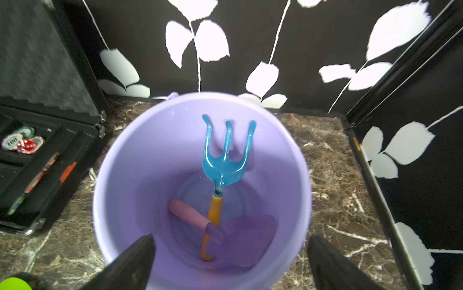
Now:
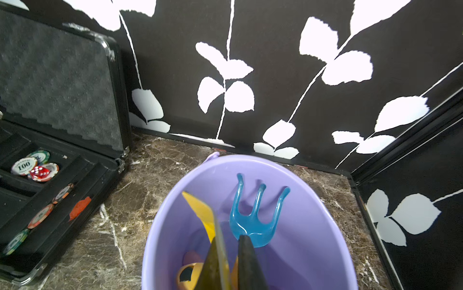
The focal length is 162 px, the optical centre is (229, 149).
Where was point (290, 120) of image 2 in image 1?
[271, 61]
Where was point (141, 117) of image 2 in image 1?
[118, 83]
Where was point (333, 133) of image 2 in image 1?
[321, 70]
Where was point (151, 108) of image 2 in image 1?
[125, 71]
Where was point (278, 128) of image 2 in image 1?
[260, 73]
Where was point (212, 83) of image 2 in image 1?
[178, 28]
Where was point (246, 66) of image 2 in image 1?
[209, 1]
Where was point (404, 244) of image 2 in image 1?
[396, 176]
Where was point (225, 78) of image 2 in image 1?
[190, 20]
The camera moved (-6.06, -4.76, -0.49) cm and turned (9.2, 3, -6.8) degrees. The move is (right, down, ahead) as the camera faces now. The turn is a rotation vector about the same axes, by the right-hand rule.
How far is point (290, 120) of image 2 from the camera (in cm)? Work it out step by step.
Same point in image 1: (271, 61)
Lens distortion: small, but non-square pixels can throw off triangulation
Depth by eye ~ 41.8 cm
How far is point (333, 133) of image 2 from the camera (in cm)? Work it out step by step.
Same point in image 1: (321, 70)
Lens distortion: small, but non-square pixels can throw off triangulation
Depth by eye ~ 43.4 cm
